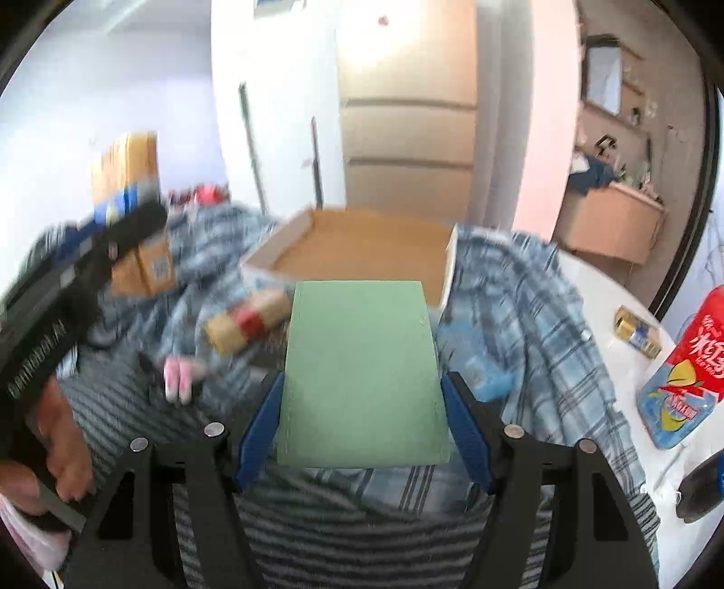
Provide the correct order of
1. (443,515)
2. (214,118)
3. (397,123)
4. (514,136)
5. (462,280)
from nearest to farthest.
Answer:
(443,515), (462,280), (397,123), (514,136), (214,118)

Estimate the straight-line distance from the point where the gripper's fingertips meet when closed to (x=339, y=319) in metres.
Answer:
0.031

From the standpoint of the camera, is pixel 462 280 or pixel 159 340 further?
pixel 462 280

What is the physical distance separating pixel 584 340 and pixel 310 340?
0.266 metres

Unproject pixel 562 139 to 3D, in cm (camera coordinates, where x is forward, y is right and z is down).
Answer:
(81.3, 87.7, -71.0)

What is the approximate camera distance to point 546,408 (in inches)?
7.14

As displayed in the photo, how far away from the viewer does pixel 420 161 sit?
3.204 feet

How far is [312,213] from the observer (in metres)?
0.442

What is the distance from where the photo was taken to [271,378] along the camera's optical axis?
0.352ft

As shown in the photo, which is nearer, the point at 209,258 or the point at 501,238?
the point at 209,258

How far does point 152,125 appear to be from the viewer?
182.1 centimetres

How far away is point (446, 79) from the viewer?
2.429ft

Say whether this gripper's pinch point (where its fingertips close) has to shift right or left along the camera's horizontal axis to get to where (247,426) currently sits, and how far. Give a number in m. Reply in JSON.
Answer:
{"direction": "left", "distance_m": 0.038}

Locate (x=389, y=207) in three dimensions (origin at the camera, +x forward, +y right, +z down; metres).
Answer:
(1.127, 0.119, -0.403)

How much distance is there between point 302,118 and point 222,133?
584mm

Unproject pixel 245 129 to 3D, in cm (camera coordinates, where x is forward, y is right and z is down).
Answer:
(140.1, -72.7, -109.0)

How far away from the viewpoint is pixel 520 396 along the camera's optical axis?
20.2 centimetres

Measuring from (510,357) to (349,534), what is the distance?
214 millimetres

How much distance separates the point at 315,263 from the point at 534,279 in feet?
0.938

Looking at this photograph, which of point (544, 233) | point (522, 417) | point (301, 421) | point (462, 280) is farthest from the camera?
point (544, 233)

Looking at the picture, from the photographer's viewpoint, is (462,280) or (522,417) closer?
(522,417)

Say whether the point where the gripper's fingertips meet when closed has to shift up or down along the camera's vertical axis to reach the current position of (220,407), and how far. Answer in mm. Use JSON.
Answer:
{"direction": "down", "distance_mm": 51}

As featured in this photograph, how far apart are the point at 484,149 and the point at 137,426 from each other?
176.7 centimetres

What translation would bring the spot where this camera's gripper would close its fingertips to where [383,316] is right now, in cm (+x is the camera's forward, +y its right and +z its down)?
(0.8, 1.0, -3.0)

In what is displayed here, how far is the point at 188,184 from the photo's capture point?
261.8 centimetres

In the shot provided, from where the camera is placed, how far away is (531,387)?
0.673 feet

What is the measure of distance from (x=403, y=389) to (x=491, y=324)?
0.213m
